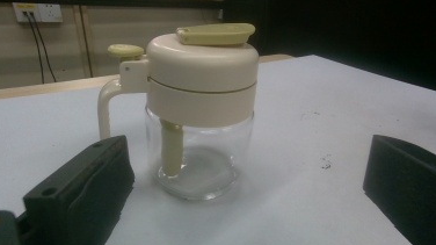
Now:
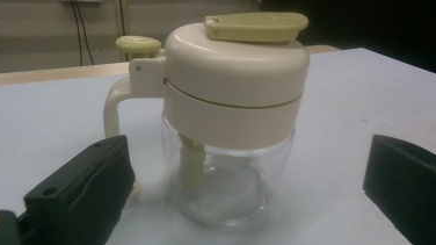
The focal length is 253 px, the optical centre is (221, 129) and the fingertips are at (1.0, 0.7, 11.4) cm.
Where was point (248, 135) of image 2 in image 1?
[217, 115]
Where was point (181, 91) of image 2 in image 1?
[162, 84]
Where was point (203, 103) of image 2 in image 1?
[180, 92]
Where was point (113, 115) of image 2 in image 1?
[105, 113]
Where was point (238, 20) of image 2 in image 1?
[202, 29]
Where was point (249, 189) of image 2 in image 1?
[222, 165]
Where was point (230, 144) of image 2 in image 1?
[203, 123]
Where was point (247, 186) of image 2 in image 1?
[220, 162]
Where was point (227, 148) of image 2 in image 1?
[201, 127]
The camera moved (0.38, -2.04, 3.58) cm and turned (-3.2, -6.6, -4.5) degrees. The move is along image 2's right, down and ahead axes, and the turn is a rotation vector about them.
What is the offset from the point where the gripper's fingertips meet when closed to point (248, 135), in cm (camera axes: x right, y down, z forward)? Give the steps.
In image 1: (217, 115)
Lens distortion: small
Without the rotation = (217, 115) rotated by (3.2, 6.6, 4.5) degrees = (248, 102)
Parallax in y = 102 - 135 = -33 px
Pixels from centre = 102 - 129 = -27 px
Depth = (focal length · move down - pixels from centre · move ahead) / parallax = (253 · (-2.04) - (-27) · 3.58) / (-33) = (-516.12 - (-96.66)) / (-33) = -419.46 / (-33) = 12.7 cm
Right of the camera = (x - centre x) · depth / focal length = (248 - 221) · 12.7 / 253 = 1.4 cm
Down from the camera = (y - centre y) · depth / focal length = (135 - 129) · 12.7 / 253 = 0.3 cm
Offset = (right, down, depth) - fingertips = (1.4, 0.3, 12.7) - (1.0, 0.7, 11.4) = (0.4, -0.4, 1.3) cm
Between the fingers? maybe
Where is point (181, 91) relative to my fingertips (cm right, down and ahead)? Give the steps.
In image 1: (162, 84)
Lens distortion: small
Without the rotation = (162, 84) rotated by (3.2, 6.6, 4.5) degrees = (196, 67)
Parallax in y = 67 - 91 = -24 px
Pixels from centre = 67 - 129 = -62 px
Depth = (focal length · move down - pixels from centre · move ahead) / parallax = (253 · (-2.04) - (-62) · 3.58) / (-24) = (-516.12 - (-221.96)) / (-24) = -294.16 / (-24) = 12.3 cm
Right of the camera = (x - centre x) · depth / focal length = (181 - 221) · 12.3 / 253 = -1.9 cm
Down from the camera = (y - centre y) · depth / focal length = (91 - 129) · 12.3 / 253 = -1.8 cm
Offset = (right, down, depth) - fingertips = (-1.9, -1.8, 12.3) - (1.0, 0.7, 11.4) = (-2.9, -2.5, 0.9) cm
Between the fingers? no
